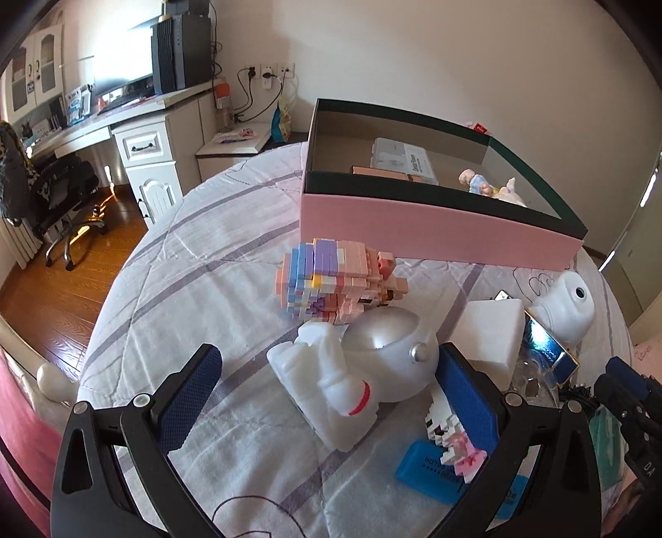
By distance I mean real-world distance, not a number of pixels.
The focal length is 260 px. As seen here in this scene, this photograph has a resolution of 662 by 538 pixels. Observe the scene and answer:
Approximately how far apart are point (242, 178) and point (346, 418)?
222 mm

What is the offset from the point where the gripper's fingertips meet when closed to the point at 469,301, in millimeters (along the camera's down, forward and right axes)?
(-16, 10, 91)

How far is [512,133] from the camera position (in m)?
1.028

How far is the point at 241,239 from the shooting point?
0.170m

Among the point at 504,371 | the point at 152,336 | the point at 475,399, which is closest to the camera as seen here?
the point at 475,399

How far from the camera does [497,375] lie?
3.50 inches

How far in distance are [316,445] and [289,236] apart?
0.132 meters

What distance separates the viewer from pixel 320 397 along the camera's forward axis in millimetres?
76

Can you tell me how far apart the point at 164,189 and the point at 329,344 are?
1.104m

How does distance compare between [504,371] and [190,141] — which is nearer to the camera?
[504,371]

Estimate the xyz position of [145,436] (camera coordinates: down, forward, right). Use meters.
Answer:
(0.045, 0.046, -0.049)

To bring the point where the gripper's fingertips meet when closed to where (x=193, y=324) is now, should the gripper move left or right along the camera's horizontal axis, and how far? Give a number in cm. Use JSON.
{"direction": "left", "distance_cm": 7.1}

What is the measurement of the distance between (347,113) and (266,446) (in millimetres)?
357

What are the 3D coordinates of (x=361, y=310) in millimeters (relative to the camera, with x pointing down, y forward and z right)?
(16, 107, 16)

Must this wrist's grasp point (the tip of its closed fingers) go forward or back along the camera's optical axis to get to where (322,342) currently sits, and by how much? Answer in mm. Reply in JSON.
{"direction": "back", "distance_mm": 50}

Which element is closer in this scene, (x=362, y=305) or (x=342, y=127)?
(x=362, y=305)

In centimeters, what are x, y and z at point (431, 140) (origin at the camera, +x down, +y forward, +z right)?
(-19.3, 31.5, 15.6)

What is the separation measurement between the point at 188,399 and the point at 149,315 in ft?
0.241

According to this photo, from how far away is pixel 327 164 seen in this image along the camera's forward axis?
0.817ft

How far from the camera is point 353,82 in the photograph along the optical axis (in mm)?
979

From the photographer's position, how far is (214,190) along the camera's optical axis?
211 mm

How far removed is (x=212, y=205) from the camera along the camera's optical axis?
19.3 centimetres

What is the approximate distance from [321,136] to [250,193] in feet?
0.532

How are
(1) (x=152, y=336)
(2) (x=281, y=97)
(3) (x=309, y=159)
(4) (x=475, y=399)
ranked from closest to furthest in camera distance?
(4) (x=475, y=399) < (1) (x=152, y=336) < (3) (x=309, y=159) < (2) (x=281, y=97)

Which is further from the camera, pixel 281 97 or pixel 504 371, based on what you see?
pixel 281 97

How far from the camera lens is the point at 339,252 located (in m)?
0.103

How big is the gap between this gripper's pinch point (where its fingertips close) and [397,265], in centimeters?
7.4
